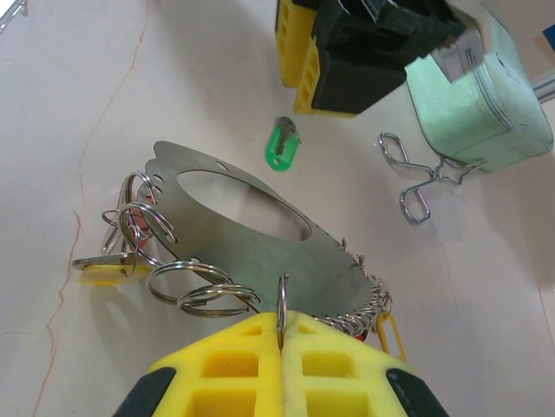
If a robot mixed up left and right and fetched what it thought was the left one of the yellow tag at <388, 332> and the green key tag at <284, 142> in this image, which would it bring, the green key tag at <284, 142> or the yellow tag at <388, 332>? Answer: the yellow tag
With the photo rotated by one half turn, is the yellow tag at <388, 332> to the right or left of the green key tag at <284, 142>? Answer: left
